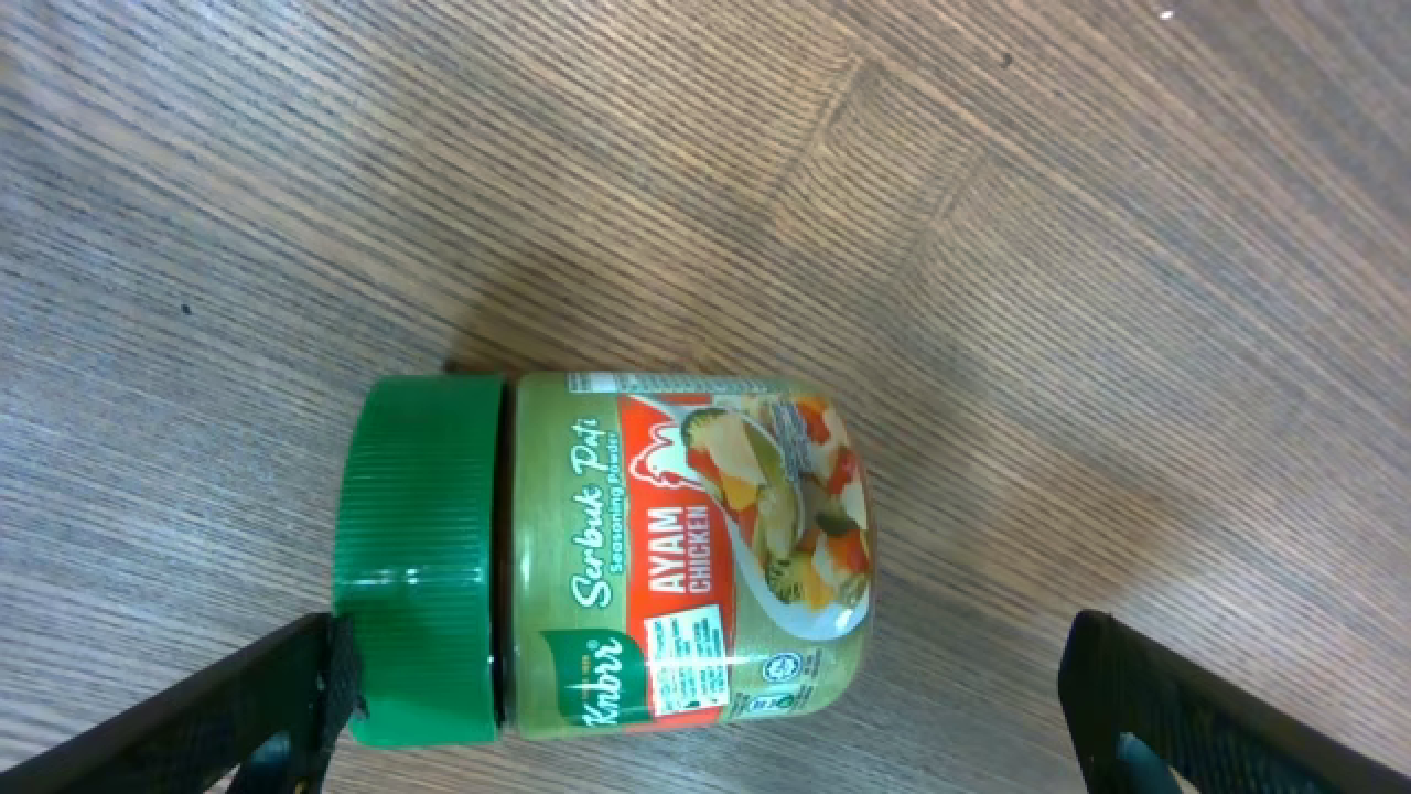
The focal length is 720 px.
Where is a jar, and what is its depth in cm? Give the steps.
Pixel: (605, 550)
Endpoints: (332, 562), (875, 549)
Size in pixels = √((875 − 332)² + (562 − 549)²) = 543 px
Actual size ≈ 8.8 cm
Depth = focal length × actual size / size in pixels = 720 × 8.8 / 543 = 11.7 cm
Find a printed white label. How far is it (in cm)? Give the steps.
Pixel: (688, 631)
Endpoints: (648, 664), (725, 656)
Size in pixels = √((725 − 648)² + (664 − 656)²) = 77 px
Actual size ≈ 1.3 cm
Depth = focal length × actual size / size in pixels = 720 × 1.3 / 77 = 12.2 cm
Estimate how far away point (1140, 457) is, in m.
0.204
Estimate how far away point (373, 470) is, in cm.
11.0
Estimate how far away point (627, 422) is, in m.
0.123
